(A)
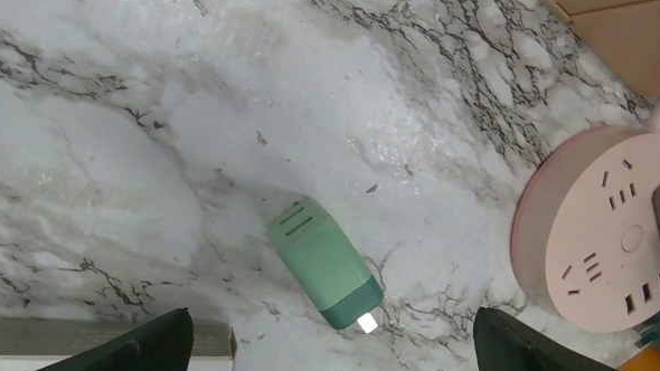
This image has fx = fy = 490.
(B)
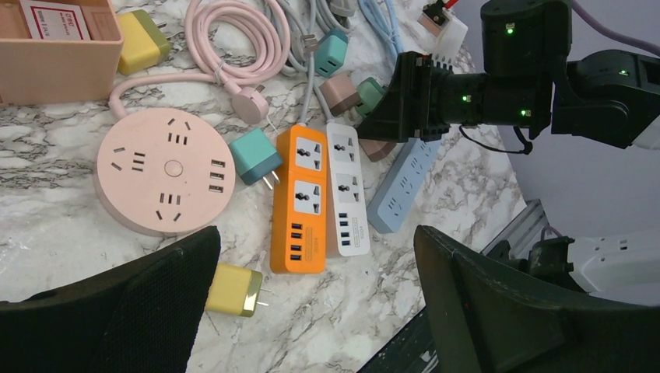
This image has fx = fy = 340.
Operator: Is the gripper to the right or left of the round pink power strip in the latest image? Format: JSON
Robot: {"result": "right"}
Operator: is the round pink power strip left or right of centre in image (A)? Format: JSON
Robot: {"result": "right"}
